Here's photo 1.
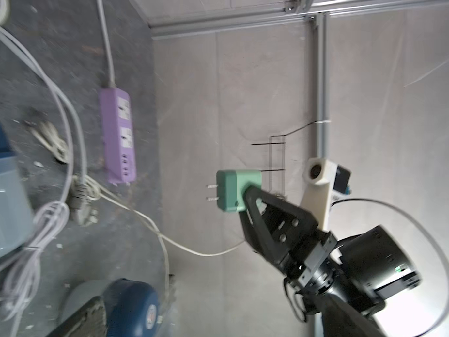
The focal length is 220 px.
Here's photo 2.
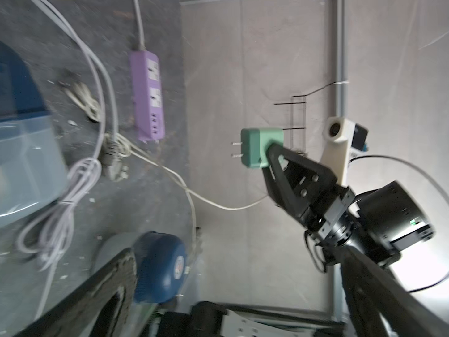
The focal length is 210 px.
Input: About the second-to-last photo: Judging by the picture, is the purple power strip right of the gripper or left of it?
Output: left
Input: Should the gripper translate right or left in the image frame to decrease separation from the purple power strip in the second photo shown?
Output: left
